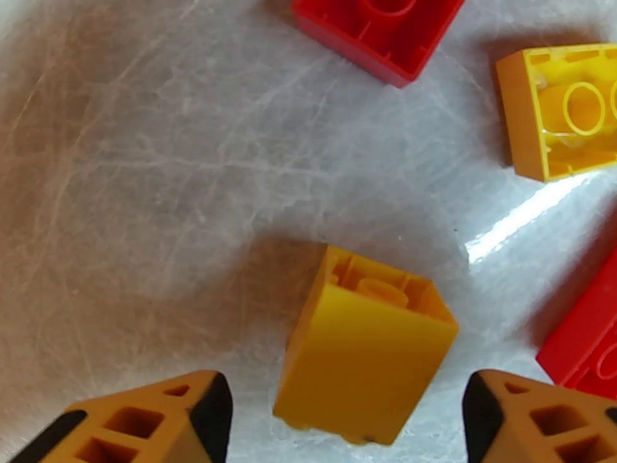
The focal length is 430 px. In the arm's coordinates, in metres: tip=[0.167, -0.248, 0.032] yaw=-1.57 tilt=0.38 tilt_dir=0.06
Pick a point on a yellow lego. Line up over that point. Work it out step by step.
Yellow lego: pixel (373, 334)
Going straight down, the gripper lands at: (314, 371)
Offset right in the picture ≈ 0.012 m
Offset up in the picture ≈ 0.013 m
Picture right, in the arm's axes = (cos(yaw), sin(yaw)) = (cos(-1.57), sin(-1.57)) = (0.001, -1.000)
Picture up, in the arm's axes = (-sin(yaw), cos(yaw)) = (1.000, 0.001)
Move = offset right × picture right + offset up × picture up = 0.012 × (0.001, -1.000) + 0.013 × (1.000, 0.001) = (0.013, -0.012) m
Target = tip + move = (0.167, -0.248) + (0.013, -0.012) = (0.180, -0.260) m
Length of the move = √(0.013² + (-0.012)²) = 0.018 m
Lined up before the move (within 0.02 m)? 0.018 < 0.02, so yes
